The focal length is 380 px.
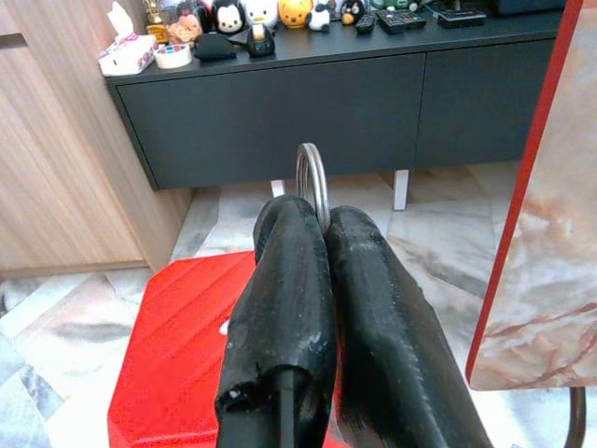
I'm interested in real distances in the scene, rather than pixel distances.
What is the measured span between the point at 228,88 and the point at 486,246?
86.8 centimetres

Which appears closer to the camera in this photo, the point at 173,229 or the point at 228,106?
the point at 228,106

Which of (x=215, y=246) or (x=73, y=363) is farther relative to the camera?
(x=215, y=246)

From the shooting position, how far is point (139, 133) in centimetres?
103.7

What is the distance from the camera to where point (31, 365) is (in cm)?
98.5

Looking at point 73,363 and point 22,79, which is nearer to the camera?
point 22,79

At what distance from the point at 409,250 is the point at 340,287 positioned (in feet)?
3.72

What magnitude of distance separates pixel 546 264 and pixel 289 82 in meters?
0.71

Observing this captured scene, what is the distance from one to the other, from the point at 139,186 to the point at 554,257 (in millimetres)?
998

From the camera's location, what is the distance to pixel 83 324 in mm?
1066

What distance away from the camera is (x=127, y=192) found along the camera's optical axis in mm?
1017

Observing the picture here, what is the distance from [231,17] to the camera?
44.39 inches

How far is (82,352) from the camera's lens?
39.12 inches

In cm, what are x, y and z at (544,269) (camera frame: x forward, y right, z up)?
(42.0, 29.1, -6.0)

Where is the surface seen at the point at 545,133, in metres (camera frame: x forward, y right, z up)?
(0.323, 0.225, 0.074)

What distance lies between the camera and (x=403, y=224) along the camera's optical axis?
1233 mm

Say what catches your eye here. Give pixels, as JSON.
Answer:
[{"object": "key ring", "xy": [312, 181]}]

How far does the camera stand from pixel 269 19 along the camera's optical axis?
1131 millimetres
